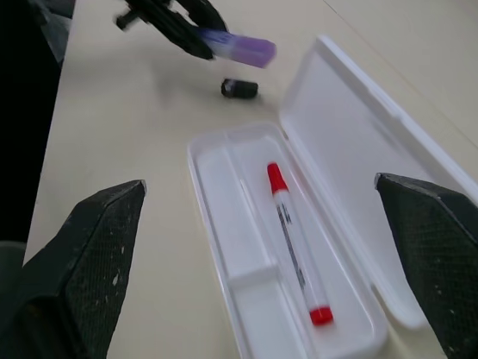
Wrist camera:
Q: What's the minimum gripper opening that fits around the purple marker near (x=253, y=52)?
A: Approximately 2.1 cm
